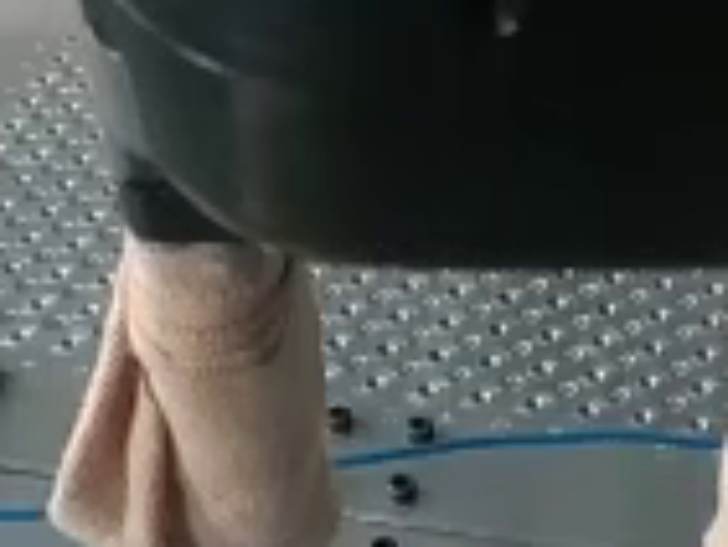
What's the 3D distance the spot at <2, 23> to the spot at <529, 317>?
a: 13.3 in b: 20.8 in
=> a: 13.3 in
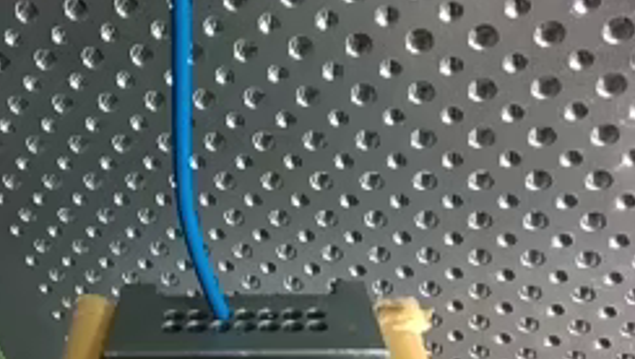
What's the 3D distance the spot at <92, 256> to the spot at <545, 238>?
a: 17.1 in b: 7.8 in
=> b: 7.8 in
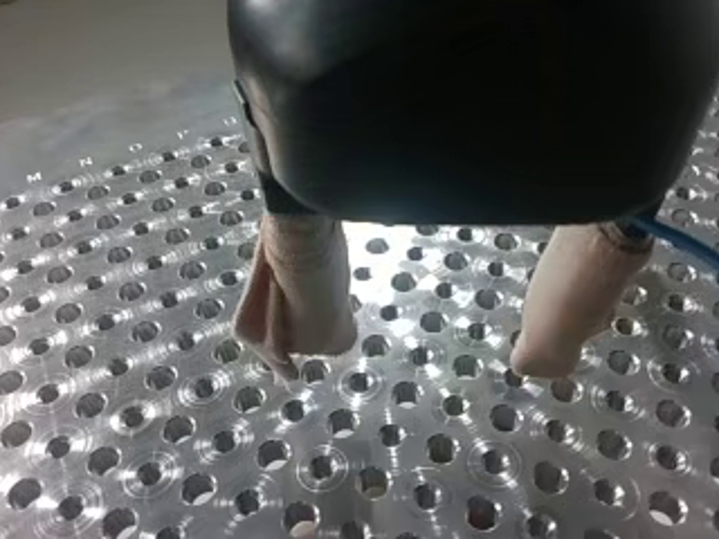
What's the 3D distance the spot at <499, 506> to the spot at <446, 346>?
a: 2.1 in b: 4.5 in
=> a: 2.1 in
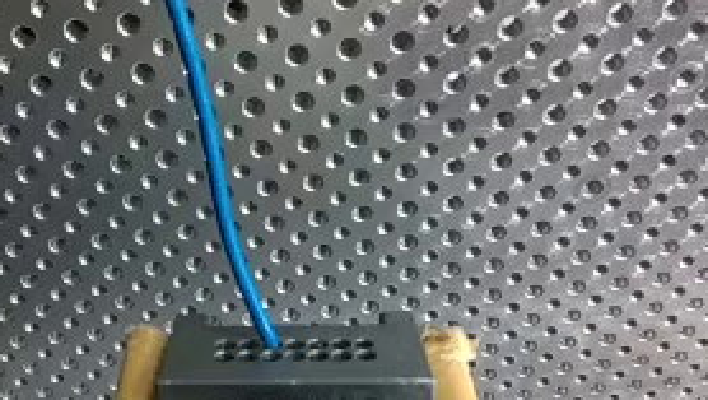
What's the 3D distance the spot at <523, 248> to the spot at <691, 261>?
a: 3.2 in b: 6.5 in
=> a: 3.2 in
